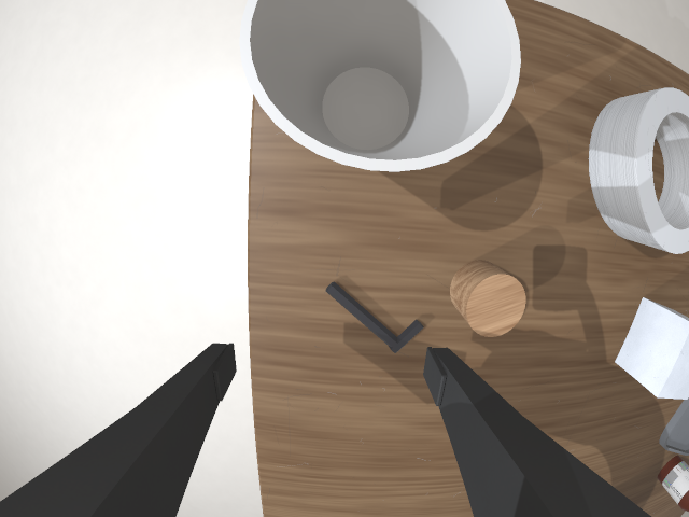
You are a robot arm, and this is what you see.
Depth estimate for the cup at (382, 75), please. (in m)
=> 0.175 meters
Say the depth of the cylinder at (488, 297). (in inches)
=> 6.8 inches
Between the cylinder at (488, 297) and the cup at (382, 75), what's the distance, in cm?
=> 13.6 centimeters
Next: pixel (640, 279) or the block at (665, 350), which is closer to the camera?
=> The block at (665, 350)
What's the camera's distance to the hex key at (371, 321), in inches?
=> 8.1 inches
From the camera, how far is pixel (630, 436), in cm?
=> 24.5 centimeters
